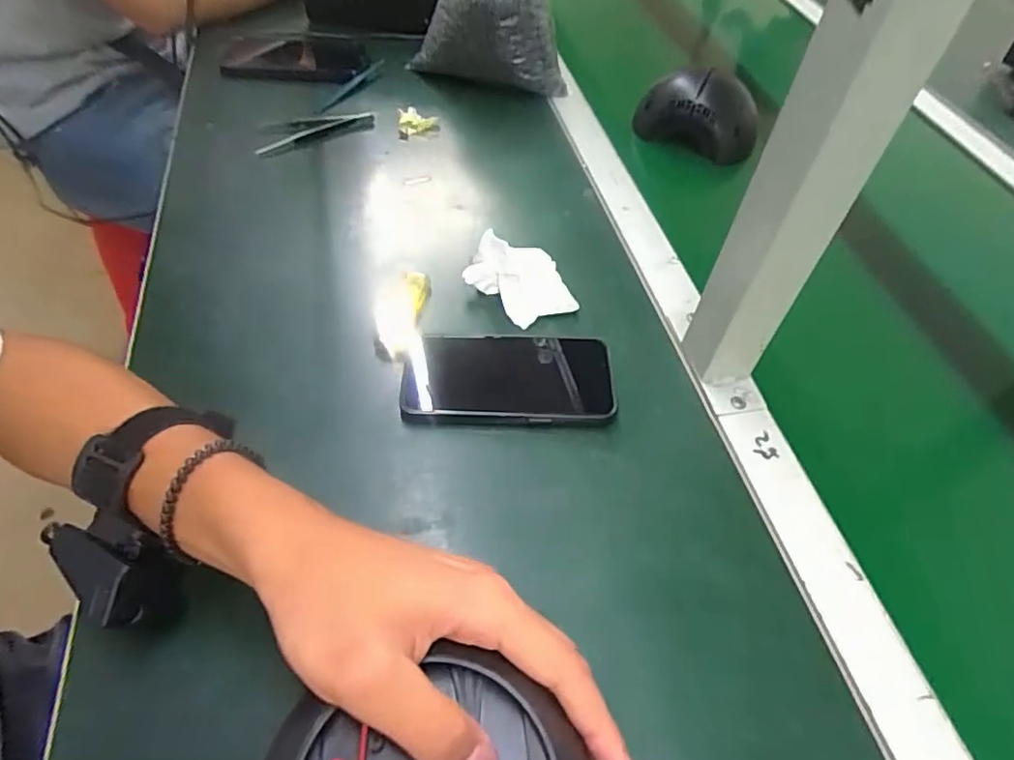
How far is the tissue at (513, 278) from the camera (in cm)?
47.0
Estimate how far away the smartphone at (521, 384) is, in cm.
42.6
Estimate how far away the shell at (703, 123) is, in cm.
62.5
